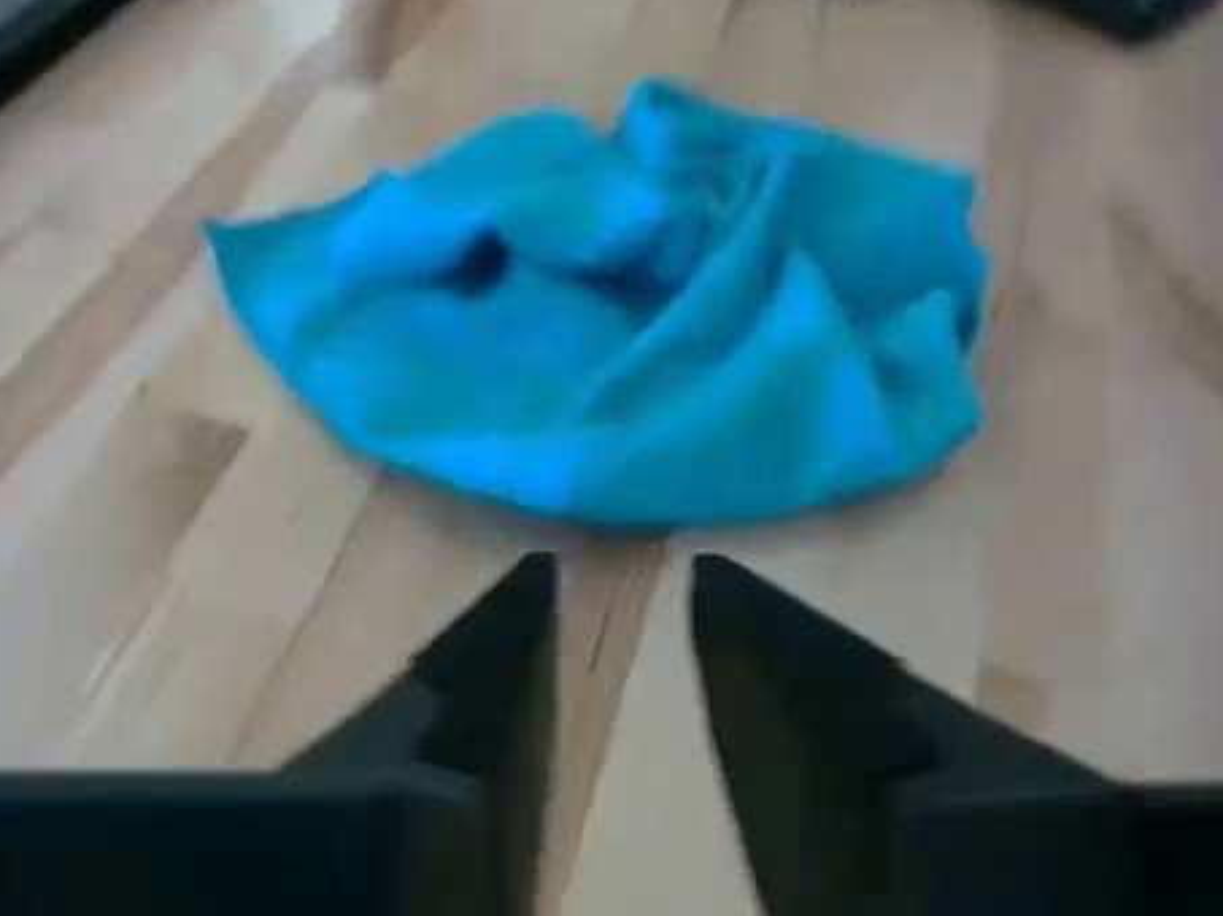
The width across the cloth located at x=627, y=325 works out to 26.4cm.
